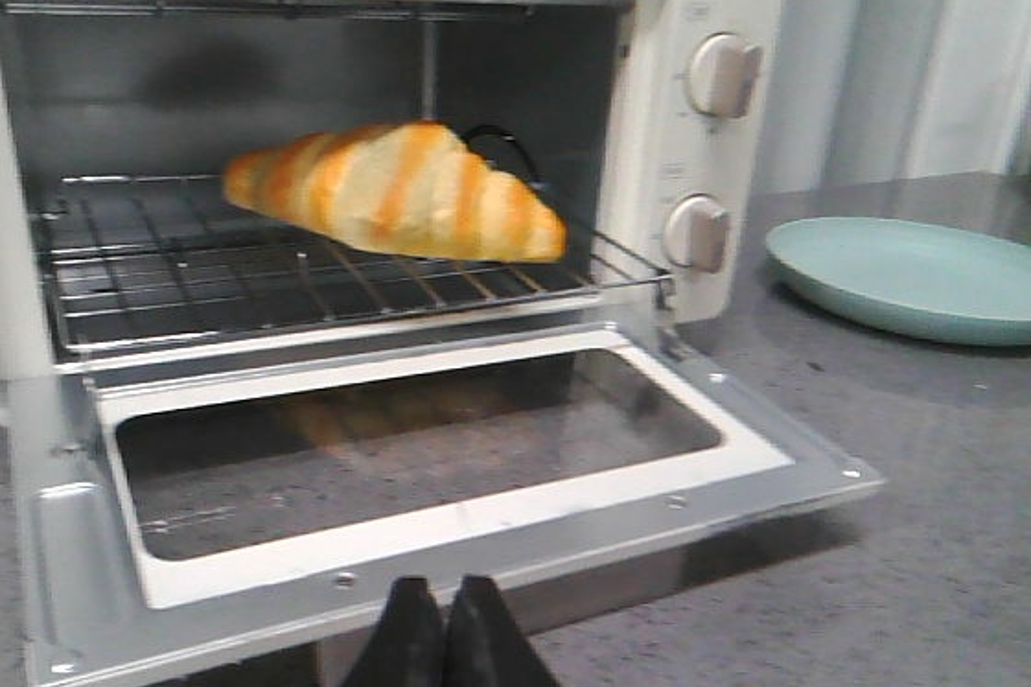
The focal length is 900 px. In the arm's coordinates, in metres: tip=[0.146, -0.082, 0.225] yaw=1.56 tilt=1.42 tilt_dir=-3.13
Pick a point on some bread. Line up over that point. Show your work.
Bread: pixel (407, 190)
Spot straight below the gripper: below the image
Error right in the image ≈ -0.015 m
Error up in the image ≈ 0.284 m
Image right, in the arm's axes = (cos(yaw), sin(yaw)) = (cos(1.56), sin(1.56)) = (0.011, 1.000)
Image up, in the arm's axes = (-sin(yaw), cos(yaw)) = (-1.000, 0.011)
Move = error right × image right + error up × image up = -0.015 × (0.011, 1.000) + 0.284 × (-1.000, 0.011) = (-0.284, -0.012) m
Goal = tip + move = (0.146, -0.082) + (-0.284, -0.012) = (-0.138, -0.094) m
Length of the move = √((-0.284)² + (-0.012)²) = 0.284 m
Lined up before moving (within 0.02 m)? 0.284 ≥ 0.02, so no
